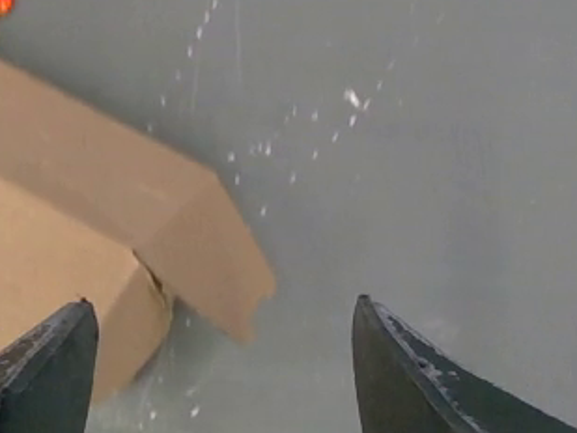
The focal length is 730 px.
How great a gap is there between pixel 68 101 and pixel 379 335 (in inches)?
8.08

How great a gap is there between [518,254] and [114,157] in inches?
7.69

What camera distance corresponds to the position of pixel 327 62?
35.9 cm

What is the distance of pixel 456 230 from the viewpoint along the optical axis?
1.145ft

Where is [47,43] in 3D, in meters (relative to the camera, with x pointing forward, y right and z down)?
(0.351, -0.118, -0.085)

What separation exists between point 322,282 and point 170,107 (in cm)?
11.0

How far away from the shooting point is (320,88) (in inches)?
14.04

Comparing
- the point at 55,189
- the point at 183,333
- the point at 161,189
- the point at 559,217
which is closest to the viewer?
the point at 55,189

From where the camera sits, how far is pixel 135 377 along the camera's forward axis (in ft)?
1.074

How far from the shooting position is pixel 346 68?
0.359 meters

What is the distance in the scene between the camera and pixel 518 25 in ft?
1.212

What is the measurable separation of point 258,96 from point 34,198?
6.50 inches

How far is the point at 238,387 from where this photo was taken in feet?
1.082

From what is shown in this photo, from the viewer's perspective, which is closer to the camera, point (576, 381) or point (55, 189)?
point (55, 189)

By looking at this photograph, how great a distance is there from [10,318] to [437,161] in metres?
0.221

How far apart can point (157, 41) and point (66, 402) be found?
0.867 ft

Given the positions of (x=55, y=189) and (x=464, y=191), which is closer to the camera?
(x=55, y=189)

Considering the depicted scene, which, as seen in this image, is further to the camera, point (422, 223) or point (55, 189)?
point (422, 223)

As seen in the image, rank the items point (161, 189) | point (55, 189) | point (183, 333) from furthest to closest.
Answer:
point (183, 333)
point (161, 189)
point (55, 189)

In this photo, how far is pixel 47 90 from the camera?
0.290m

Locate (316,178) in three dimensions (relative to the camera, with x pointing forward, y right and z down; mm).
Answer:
(349, 13, -18)

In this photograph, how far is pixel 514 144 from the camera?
14.11 inches

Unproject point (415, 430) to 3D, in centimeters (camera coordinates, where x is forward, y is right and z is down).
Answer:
(10.1, 1.7, 2.9)
